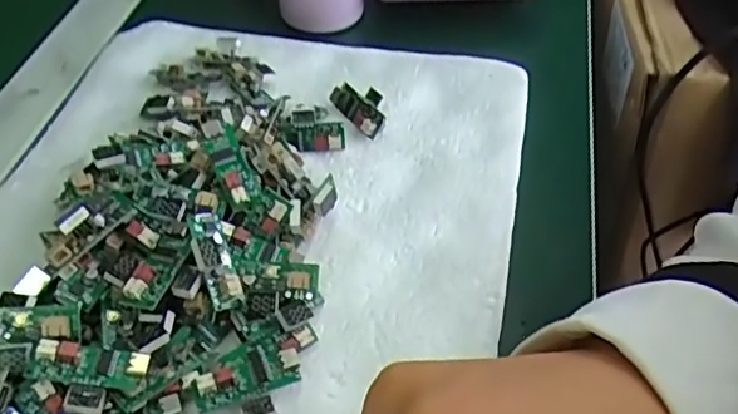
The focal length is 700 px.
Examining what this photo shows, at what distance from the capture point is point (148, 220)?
0.284m

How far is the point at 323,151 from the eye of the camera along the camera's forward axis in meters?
0.352

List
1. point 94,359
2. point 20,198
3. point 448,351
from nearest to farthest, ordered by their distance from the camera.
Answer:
point 94,359 → point 448,351 → point 20,198

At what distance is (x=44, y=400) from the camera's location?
24.4cm

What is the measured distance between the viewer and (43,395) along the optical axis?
0.801 ft

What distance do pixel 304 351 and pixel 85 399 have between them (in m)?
0.081

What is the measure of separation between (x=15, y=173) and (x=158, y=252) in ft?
0.435

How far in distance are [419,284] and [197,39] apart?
212mm

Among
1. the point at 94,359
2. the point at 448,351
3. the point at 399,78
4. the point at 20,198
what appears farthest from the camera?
the point at 399,78

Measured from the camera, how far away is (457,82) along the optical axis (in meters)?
0.392

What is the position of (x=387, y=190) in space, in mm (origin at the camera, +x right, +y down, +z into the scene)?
(9, -8, 338)

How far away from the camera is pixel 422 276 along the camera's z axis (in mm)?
303

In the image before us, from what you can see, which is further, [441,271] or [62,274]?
[441,271]

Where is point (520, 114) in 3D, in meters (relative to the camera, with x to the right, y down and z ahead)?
(0.081, -0.049, 0.375)

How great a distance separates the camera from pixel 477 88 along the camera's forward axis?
0.384 meters

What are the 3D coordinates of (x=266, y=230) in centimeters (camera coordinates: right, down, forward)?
(-4.3, 1.0, 29.2)

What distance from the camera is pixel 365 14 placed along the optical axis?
0.454 meters

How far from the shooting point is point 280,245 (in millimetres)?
297

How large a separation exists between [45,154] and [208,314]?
0.154 meters

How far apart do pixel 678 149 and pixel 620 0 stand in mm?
119

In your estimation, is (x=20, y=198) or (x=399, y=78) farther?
(x=399, y=78)

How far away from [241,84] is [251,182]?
10.6 cm

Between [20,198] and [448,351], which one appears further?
[20,198]
